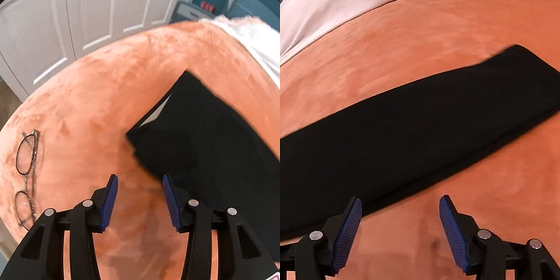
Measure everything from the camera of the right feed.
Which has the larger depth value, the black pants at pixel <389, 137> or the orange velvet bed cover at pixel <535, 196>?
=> That would be the black pants.
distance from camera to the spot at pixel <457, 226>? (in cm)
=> Roughly 8.5 centimeters.
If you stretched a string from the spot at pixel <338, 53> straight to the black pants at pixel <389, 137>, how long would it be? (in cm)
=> That's roughly 40.8 centimeters.
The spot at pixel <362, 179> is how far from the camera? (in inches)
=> I'd say 7.1 inches.
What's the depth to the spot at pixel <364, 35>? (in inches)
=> Approximately 18.4 inches.
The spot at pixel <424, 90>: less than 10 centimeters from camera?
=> No
